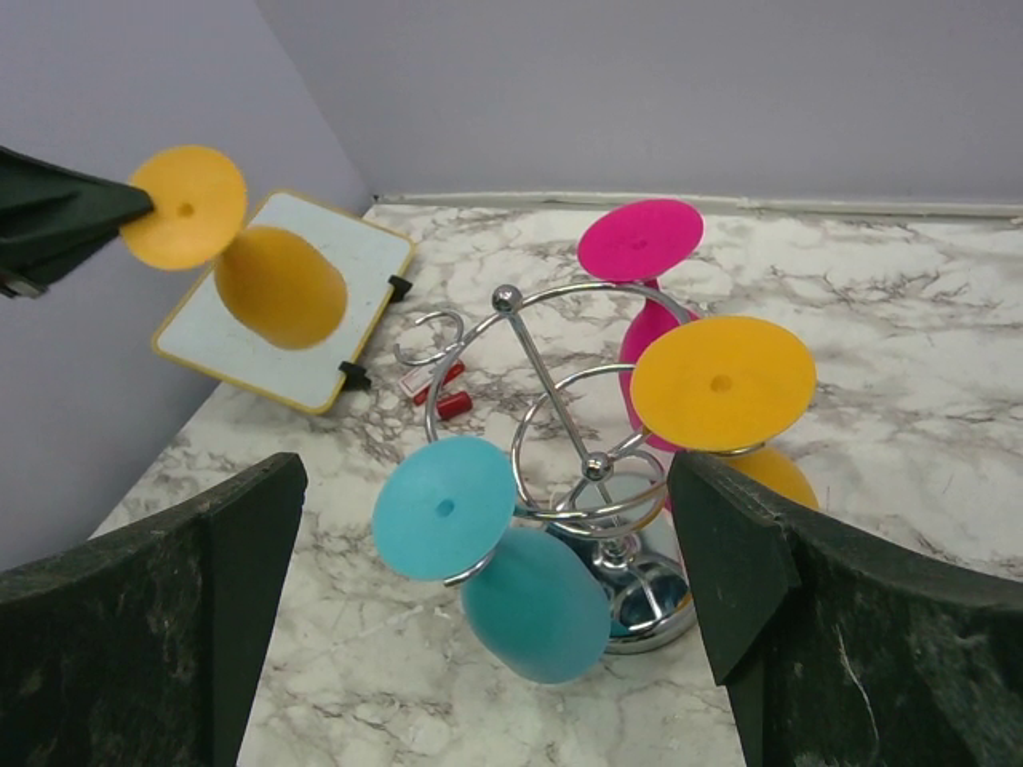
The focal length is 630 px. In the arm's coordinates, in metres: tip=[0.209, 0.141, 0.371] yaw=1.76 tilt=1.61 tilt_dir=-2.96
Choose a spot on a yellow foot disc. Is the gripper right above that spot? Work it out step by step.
Yellow foot disc: pixel (723, 384)
Spot straight below the gripper: (685, 766)
Offset right in the picture ~ 0.067 m
Offset up in the picture ~ 0.091 m
Picture right, in the arm's axes = (cos(yaw), sin(yaw)) = (cos(1.76), sin(1.76)) = (-0.188, 0.982)
Picture up, in the arm's axes = (-sin(yaw), cos(yaw)) = (-0.982, -0.188)
Move = offset right * picture right + offset up * picture up = 0.067 * (-0.188, 0.982) + 0.091 * (-0.982, -0.188) = (-0.102, 0.049) m
New position = tip + move = (0.209, 0.141) + (-0.102, 0.049) = (0.107, 0.190) m
Length of the move = sqrt((-0.102)**2 + 0.049**2) = 0.113 m
Lined up (within 0.02 m)? 0.113 >= 0.02, so no
